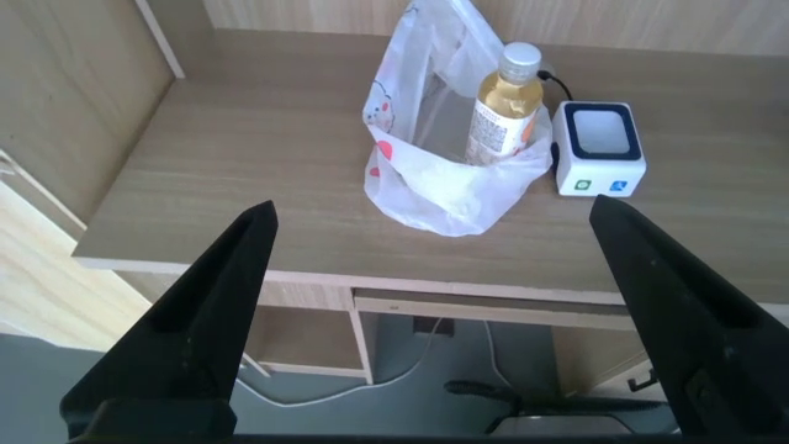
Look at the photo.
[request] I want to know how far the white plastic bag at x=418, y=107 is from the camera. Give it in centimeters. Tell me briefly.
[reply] Maybe 52.6 cm.
